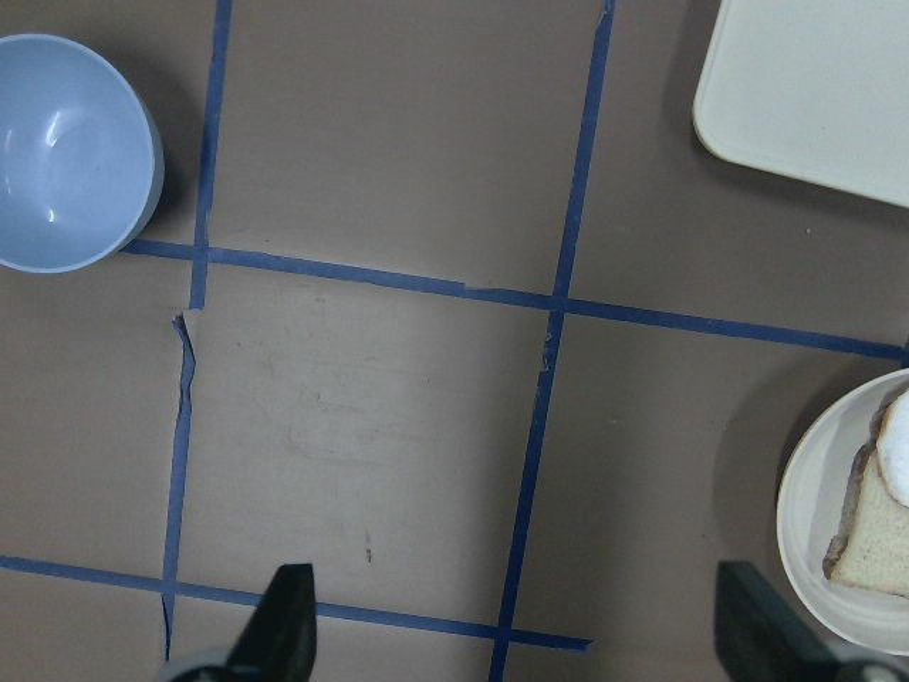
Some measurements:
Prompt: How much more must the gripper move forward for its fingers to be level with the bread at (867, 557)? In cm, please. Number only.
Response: 27.0

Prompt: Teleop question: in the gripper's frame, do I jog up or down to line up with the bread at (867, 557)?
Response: down

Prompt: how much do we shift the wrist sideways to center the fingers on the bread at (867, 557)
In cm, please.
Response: right 25.9

